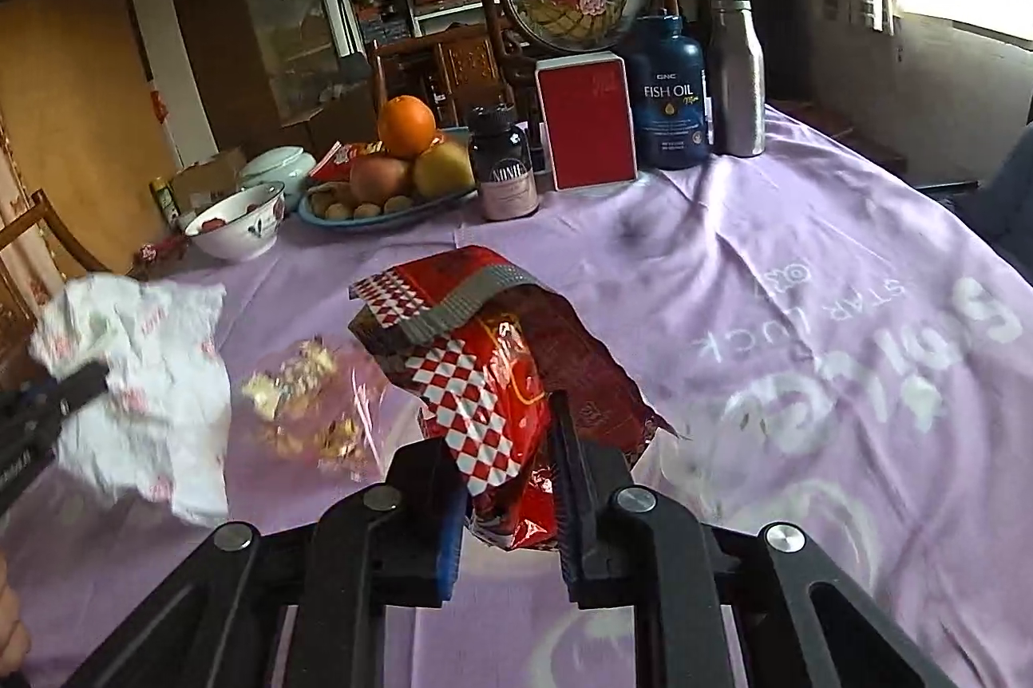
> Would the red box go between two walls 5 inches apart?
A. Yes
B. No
A
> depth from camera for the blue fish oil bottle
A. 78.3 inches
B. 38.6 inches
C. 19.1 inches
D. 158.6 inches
C
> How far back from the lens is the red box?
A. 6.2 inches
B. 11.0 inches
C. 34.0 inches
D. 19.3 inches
D
